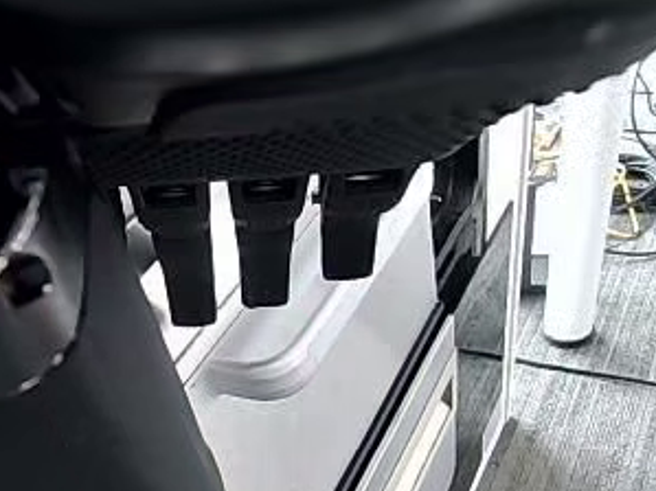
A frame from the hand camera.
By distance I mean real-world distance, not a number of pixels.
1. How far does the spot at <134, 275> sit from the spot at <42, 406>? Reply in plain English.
Measured point to point, the spot at <42, 406> and the spot at <134, 275> are 1.8 centimetres apart.
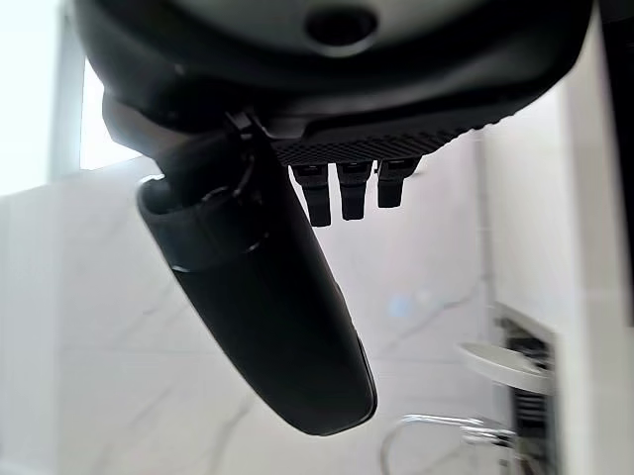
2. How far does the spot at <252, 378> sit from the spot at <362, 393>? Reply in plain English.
Measured point to point, the spot at <362, 393> and the spot at <252, 378> are 3.2 centimetres apart.
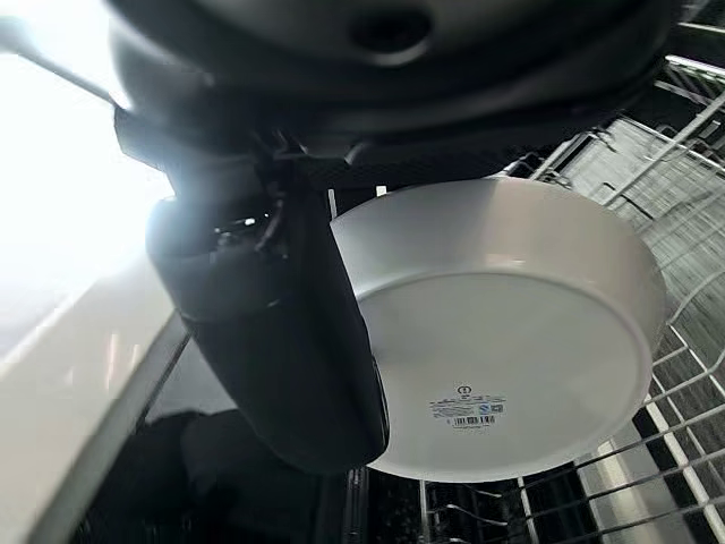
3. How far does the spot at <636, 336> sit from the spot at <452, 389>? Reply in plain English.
Measured point to point, the spot at <452, 389> and the spot at <636, 336> are 6.0 centimetres apart.
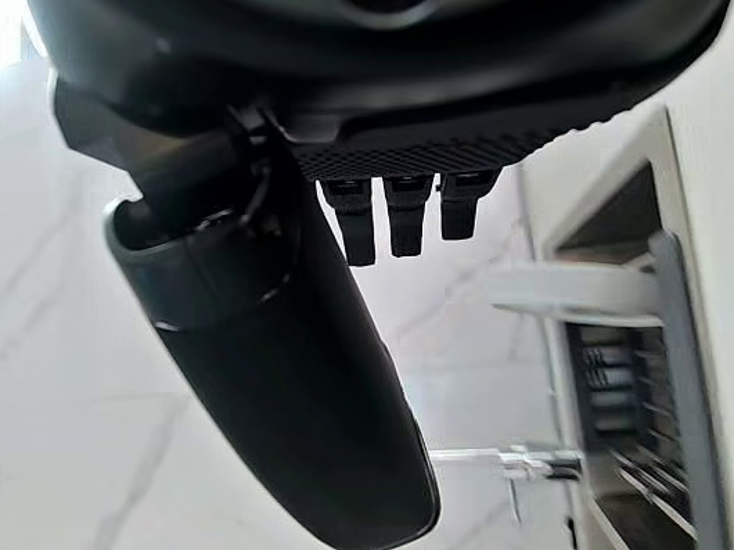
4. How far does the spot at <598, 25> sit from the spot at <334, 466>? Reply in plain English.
Measured point to point, the spot at <334, 466> and the spot at <598, 25> are 7.4 centimetres apart.
